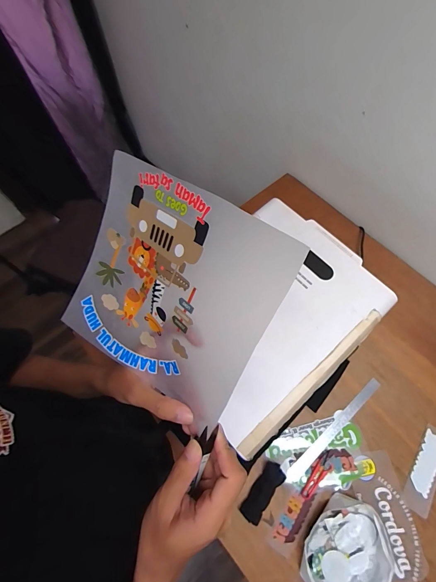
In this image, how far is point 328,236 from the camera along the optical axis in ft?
2.466

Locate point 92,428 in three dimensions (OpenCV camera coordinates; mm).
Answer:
(-245, 267, 564)

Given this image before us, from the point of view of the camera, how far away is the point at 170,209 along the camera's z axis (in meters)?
0.253

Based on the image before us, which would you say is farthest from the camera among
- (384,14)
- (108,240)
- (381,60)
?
(381,60)

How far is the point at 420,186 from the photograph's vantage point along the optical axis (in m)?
0.747

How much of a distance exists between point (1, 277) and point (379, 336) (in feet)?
6.294

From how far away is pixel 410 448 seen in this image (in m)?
0.716

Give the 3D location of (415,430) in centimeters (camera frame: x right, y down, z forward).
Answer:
(49.9, 35.2, 73.0)

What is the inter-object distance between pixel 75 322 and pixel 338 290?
57.5 centimetres

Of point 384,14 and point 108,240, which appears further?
point 384,14

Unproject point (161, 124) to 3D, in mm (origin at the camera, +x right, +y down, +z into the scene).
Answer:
(-142, -419, 729)

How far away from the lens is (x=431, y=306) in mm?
857

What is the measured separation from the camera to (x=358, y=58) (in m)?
0.532

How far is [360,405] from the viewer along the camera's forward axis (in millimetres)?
752

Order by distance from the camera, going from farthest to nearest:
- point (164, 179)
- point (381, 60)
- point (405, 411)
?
point (405, 411)
point (381, 60)
point (164, 179)

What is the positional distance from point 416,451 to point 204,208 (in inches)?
32.77

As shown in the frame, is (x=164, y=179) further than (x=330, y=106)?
No

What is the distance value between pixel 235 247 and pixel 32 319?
1.726 m

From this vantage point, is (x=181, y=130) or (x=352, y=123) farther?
(x=181, y=130)

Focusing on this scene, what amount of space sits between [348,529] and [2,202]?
206.2 centimetres

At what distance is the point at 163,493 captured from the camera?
0.244 meters

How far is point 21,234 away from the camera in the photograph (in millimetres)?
1729

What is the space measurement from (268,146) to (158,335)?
2.464 feet
